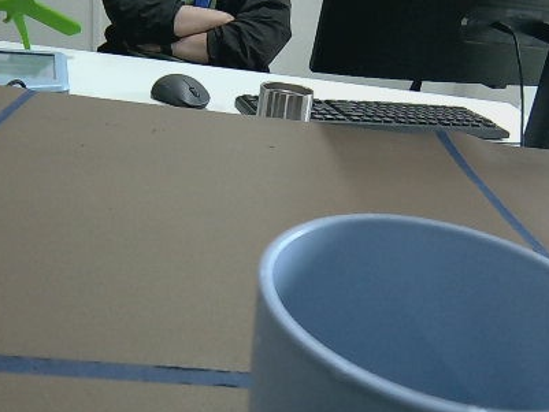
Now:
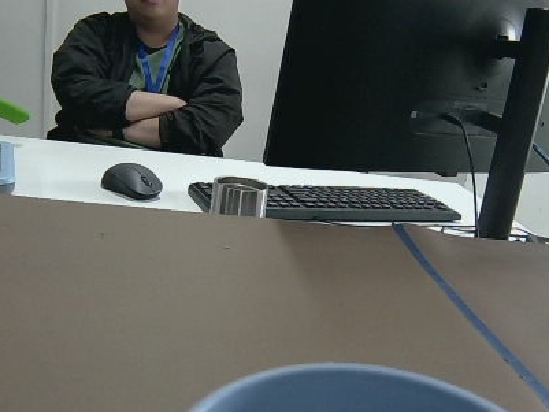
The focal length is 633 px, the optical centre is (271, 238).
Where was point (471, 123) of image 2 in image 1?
[524, 33]
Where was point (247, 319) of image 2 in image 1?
[288, 206]
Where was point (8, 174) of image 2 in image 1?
[63, 82]
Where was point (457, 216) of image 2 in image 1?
[505, 134]
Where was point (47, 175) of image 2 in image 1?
[99, 85]
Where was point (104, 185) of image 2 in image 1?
[154, 96]
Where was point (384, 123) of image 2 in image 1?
[432, 30]
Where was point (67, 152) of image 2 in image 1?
[118, 64]
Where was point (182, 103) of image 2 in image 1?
[230, 18]
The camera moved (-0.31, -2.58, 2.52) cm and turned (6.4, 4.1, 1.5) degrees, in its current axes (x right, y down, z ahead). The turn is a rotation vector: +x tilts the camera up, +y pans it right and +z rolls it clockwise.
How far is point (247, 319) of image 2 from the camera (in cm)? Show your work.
In image 1: (288, 206)
Lens distortion: small
Corrected for the turn = (288, 206) rotated by (-6.4, -4.1, -1.5) degrees = (243, 277)
Parallax in y = 277 - 319 = -42 px
Pixels from centre = 277 - 238 = 39 px
Depth = (focal length * move down - pixels from centre * move ahead) / parallax = (633 * (-2.58) - 39 * 2.52) / (-42) = (-1633.14 - 98.28) / (-42) = -1731.42 / (-42) = 41.2 cm
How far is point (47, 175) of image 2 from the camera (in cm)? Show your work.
In image 1: (99, 85)
Lens distortion: small
Corrected for the turn = (99, 85) rotated by (-6.4, -4.1, -1.5) degrees = (50, 161)
Parallax in y = 161 - 175 = -14 px
Pixels from centre = 161 - 238 = -77 px
Depth = (focal length * move down - pixels from centre * move ahead) / parallax = (633 * (-2.58) - (-77) * 2.52) / (-14) = (-1633.14 - (-194.04)) / (-14) = -1439.1 / (-14) = 102.8 cm
